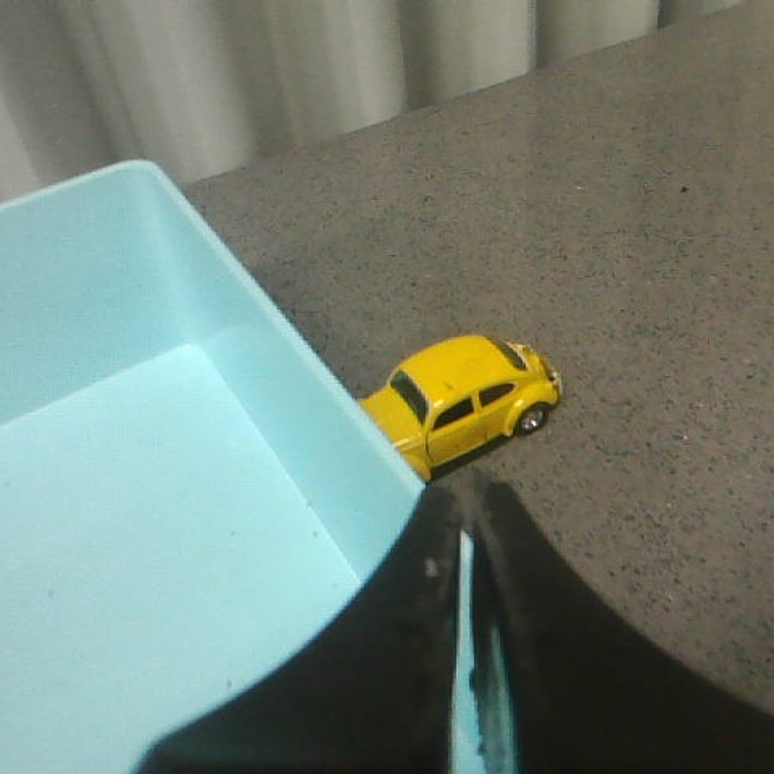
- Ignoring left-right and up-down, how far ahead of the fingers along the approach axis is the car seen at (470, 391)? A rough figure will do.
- To be level with the car seen at (470, 391), the gripper must still advance 21 cm.
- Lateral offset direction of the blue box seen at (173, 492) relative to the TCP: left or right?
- To line up with the blue box seen at (173, 492), the gripper must shift left.
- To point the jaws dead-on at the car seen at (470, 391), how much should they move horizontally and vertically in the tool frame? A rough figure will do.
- To line the gripper up with the car seen at (470, 391) in its own frame, it should move 1 cm to the right and 6 cm down.
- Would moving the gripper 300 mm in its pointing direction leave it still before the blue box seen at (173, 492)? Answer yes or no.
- No.
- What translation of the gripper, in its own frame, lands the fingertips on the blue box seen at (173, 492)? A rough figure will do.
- Using the gripper's own axes, the move from the fingertips to the blue box seen at (173, 492) is 12 cm to the left, 10 cm down and 20 cm forward.
